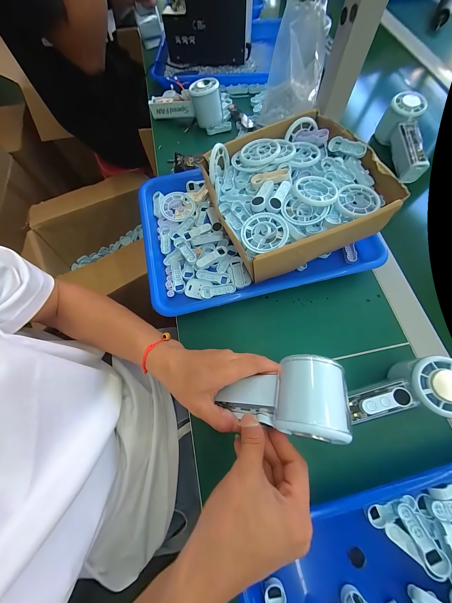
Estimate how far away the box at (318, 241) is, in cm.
31.7
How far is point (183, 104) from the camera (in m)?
0.417
